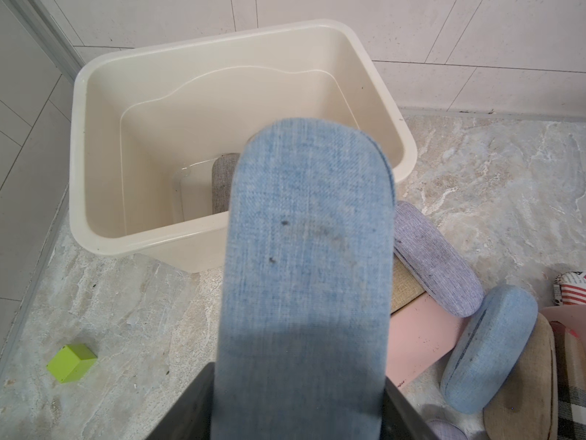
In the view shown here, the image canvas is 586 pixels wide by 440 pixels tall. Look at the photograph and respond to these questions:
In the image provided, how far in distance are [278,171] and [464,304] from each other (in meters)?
0.331

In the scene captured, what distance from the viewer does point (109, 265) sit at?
358 mm

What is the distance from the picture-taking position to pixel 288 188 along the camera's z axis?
0.077 meters

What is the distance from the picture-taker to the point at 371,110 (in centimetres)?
28.0

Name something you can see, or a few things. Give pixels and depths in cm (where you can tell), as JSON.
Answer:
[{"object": "light blue glasses case", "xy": [307, 267]}, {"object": "cream storage box", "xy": [109, 235], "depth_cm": 21.3}, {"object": "grey case", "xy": [221, 182], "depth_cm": 40.7}]

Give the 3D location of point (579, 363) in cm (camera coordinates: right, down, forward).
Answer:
(33.4, 15.6, 28.2)

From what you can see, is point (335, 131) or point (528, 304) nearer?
point (335, 131)

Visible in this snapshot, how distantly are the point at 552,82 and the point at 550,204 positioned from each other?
21.8cm

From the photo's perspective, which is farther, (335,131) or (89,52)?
(89,52)

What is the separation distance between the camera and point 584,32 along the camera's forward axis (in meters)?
0.401

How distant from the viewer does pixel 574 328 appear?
0.299 m

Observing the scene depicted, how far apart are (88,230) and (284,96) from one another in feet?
0.978

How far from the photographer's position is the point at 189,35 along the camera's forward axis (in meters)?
0.420

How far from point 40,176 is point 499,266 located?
755mm

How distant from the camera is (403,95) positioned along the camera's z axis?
0.505m

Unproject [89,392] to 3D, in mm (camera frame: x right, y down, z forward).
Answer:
(-257, 204, 298)

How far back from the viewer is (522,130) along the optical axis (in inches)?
19.11

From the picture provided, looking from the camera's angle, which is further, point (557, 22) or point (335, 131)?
point (557, 22)
